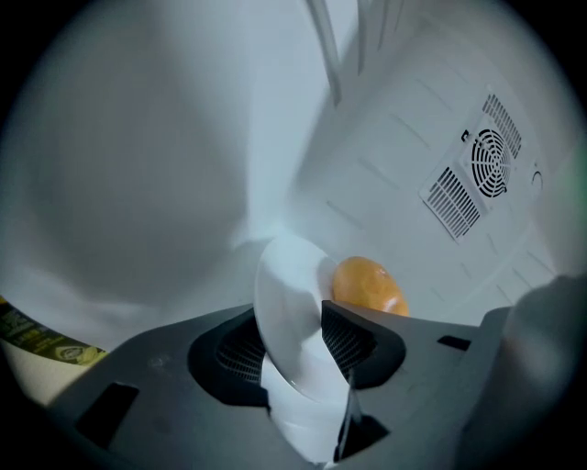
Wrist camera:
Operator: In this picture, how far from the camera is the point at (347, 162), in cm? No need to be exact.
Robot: 13 cm
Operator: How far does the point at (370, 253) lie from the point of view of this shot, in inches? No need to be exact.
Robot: 7 in
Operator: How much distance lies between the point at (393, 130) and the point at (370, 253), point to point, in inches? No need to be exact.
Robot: 6 in
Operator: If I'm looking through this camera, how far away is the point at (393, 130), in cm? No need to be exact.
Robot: 10 cm
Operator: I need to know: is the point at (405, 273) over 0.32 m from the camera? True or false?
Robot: false
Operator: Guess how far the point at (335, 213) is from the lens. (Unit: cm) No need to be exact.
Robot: 16 cm
